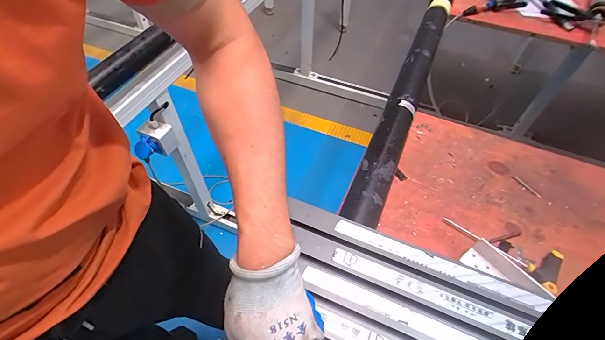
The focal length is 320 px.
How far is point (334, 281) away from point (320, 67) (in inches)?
71.63

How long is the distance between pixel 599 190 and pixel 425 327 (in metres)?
0.50

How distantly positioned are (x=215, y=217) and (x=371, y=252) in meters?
1.03

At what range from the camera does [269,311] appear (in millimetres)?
309

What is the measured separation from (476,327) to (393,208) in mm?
237

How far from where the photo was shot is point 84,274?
1.193ft

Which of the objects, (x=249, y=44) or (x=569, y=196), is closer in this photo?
(x=249, y=44)

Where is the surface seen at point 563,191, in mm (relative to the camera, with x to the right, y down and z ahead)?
(502, 41, 620)

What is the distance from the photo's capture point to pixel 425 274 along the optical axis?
428 mm

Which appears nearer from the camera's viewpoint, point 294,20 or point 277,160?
point 277,160

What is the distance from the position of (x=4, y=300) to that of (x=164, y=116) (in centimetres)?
69.7

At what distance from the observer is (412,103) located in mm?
657

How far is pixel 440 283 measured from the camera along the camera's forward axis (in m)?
0.42

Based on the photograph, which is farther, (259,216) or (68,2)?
(259,216)

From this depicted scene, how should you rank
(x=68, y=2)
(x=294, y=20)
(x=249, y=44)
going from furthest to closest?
(x=294, y=20)
(x=249, y=44)
(x=68, y=2)

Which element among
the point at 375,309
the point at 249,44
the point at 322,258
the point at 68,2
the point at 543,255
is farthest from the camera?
the point at 543,255

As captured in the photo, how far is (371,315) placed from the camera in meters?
0.40

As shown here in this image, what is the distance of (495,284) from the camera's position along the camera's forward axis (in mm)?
419

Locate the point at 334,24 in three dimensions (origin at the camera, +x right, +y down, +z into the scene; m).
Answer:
(0.229, -1.027, 2.273)

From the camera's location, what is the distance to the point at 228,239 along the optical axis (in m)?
1.34

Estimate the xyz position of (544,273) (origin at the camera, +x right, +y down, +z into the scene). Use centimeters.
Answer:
(37.9, 16.2, 50.3)

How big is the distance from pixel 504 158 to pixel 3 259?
78.5cm

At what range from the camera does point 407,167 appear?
0.66 meters
